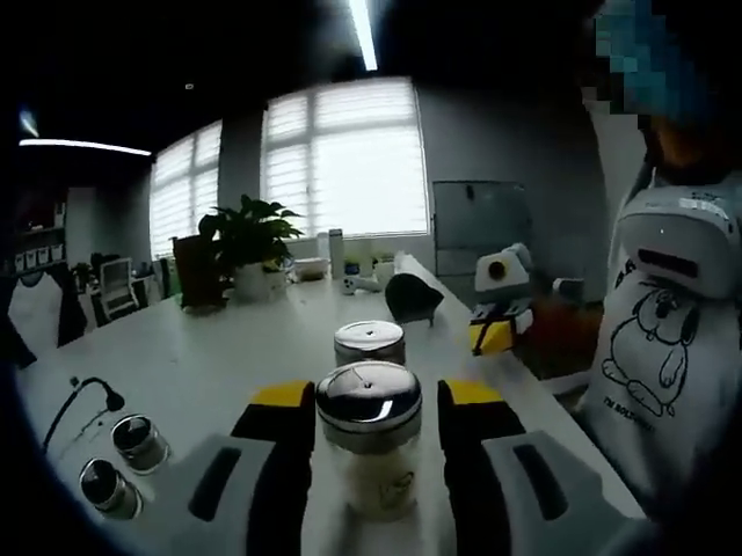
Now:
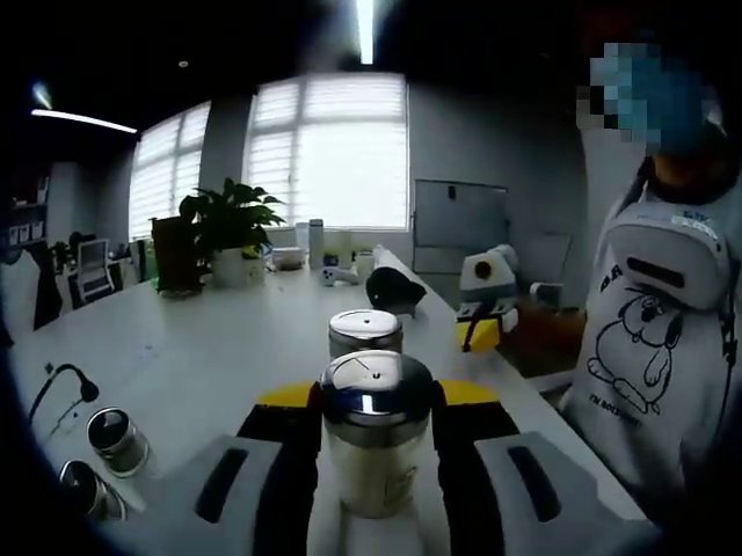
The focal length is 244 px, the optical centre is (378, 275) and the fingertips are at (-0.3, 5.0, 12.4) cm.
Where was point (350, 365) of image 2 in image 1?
[346, 375]
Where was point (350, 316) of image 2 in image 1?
[355, 328]
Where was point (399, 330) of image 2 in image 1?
[401, 340]
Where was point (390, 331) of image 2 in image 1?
[391, 342]
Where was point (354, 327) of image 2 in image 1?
[357, 338]
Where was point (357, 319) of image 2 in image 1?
[361, 330]
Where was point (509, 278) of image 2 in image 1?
[523, 277]
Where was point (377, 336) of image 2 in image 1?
[378, 347]
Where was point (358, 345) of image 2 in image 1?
[362, 356]
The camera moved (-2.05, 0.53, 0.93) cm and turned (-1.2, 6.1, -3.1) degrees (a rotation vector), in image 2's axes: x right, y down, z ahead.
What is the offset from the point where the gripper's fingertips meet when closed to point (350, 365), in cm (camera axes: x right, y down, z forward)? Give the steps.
In image 1: (346, 375)
Lens distortion: small
With the camera's turn undone = (346, 375) rotated by (1.2, -6.1, 3.1) degrees = (314, 369)
Disparity in x = 314 − 350 = -36 px
Pixels from centre = 314 − 378 = -64 px
Depth = (focal length × move right − pixels from centre × move ahead) ÷ disparity = (244 × (-2.05) − (-64) × 0.93) ÷ (-36) = (-500.2 − (-59.52)) ÷ (-36) = -440.68 ÷ (-36) = 12.2 cm
Right of the camera ≈ -1.5 cm
Down from the camera ≈ 4.8 cm
From the fingertips = (right, down, depth) − fingertips = (-1.5, 4.8, 12.2) − (-0.3, 5.0, 12.4) = (-1.2, -0.2, -0.2) cm
Is that point where the fingertips would close? yes
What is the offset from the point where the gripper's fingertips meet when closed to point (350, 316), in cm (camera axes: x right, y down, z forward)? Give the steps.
In image 1: (355, 328)
Lens distortion: small
With the camera's turn undone = (355, 328) rotated by (1.2, -6.1, 3.1) degrees = (326, 321)
Disparity in x = 326 − 350 = -24 px
Pixels from centre = 326 − 378 = -52 px
Depth = (focal length × move right − pixels from centre × move ahead) ÷ disparity = (244 × (-2.05) − (-52) × 0.93) ÷ (-24) = (-500.2 − (-48.36)) ÷ (-24) = -451.84 ÷ (-24) = 18.8 cm
Right of the camera = (x − centre x) × depth ÷ focal length = (350 − 378) × 18.8 ÷ 244 = -2.2 cm
Down from the camera = (y − centre y) × depth ÷ focal length = (316 − 275) × 18.8 ÷ 244 = 3.2 cm
From the fingertips = (right, down, depth) − fingertips = (-2.2, 3.2, 18.8) − (-0.3, 5.0, 12.4) = (-1.9, -1.8, 6.4) cm
Is that point where the fingertips would close? no
